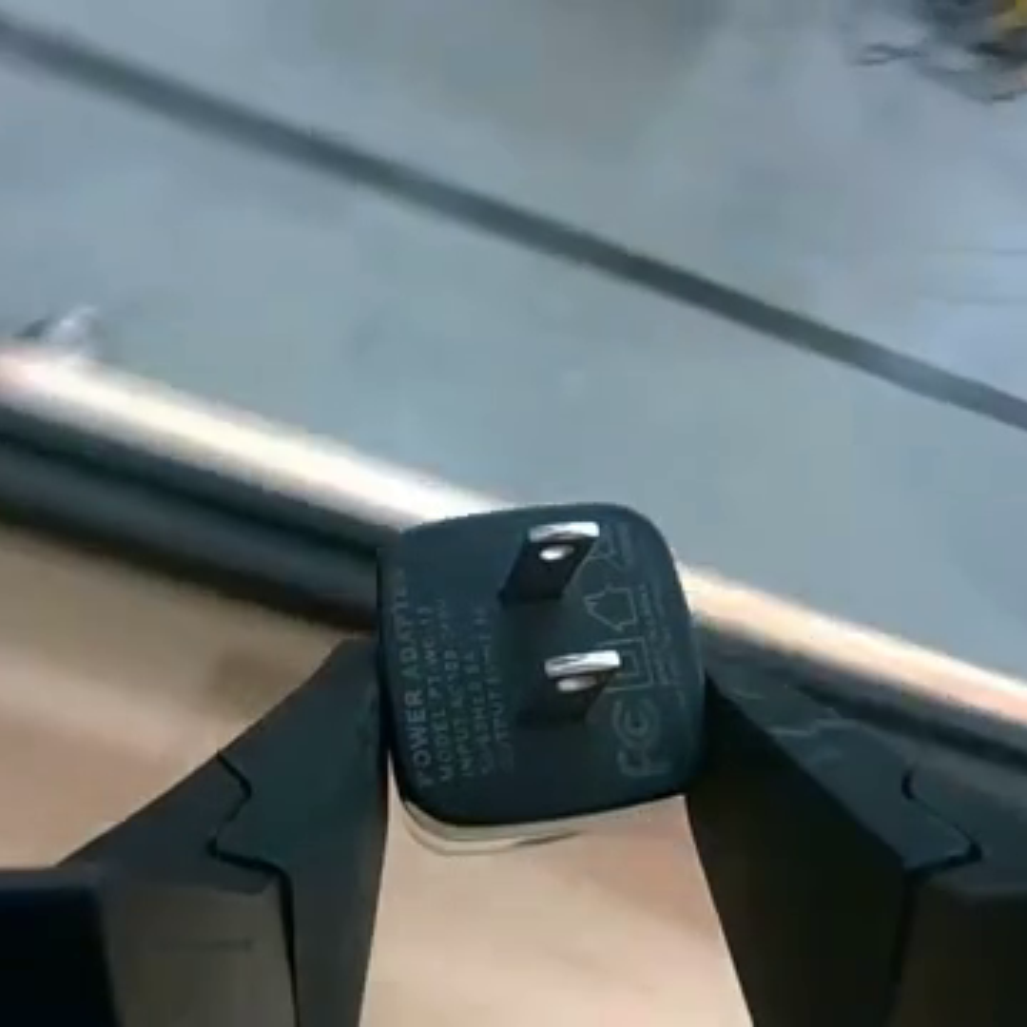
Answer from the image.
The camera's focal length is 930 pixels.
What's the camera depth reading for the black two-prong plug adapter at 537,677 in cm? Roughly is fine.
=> 9 cm
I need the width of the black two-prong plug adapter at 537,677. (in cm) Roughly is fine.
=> 3 cm
